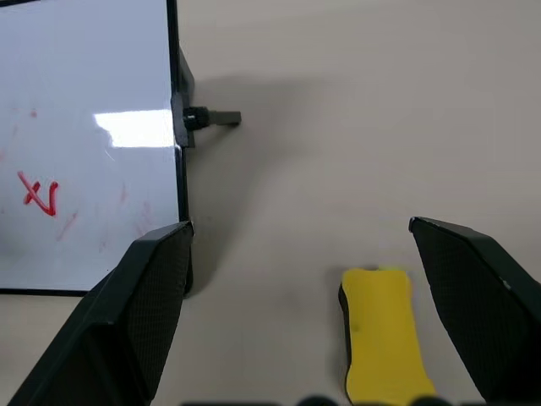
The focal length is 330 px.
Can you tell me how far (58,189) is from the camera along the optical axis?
8.59 inches

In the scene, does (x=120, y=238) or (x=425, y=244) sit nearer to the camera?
(x=425, y=244)

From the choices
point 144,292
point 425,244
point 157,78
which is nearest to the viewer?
point 144,292

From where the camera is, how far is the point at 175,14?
0.193 meters

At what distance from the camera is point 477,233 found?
0.261ft

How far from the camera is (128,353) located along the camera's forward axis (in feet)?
0.203

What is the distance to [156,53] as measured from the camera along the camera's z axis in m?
0.195

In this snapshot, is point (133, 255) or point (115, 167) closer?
point (133, 255)

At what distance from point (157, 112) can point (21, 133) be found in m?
0.100

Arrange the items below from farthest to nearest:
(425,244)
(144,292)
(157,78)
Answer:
(157,78), (425,244), (144,292)

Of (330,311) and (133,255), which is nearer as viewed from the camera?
(133,255)

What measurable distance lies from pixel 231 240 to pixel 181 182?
6.3 centimetres

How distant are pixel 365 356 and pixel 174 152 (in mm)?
158

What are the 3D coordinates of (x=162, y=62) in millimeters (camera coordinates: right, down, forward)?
(-61, -83, 195)

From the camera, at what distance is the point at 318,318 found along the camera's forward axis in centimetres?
21.5

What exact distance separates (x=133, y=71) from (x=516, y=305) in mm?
211

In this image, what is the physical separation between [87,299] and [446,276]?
0.271ft

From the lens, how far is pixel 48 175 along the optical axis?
0.718 feet

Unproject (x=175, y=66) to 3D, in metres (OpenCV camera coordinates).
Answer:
(-0.053, -0.080, 0.194)

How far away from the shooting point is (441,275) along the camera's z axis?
0.283ft

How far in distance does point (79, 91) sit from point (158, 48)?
0.195 feet

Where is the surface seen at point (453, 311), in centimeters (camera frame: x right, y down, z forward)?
(4.6, 2.6, 8.0)

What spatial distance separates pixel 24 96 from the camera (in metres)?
0.216
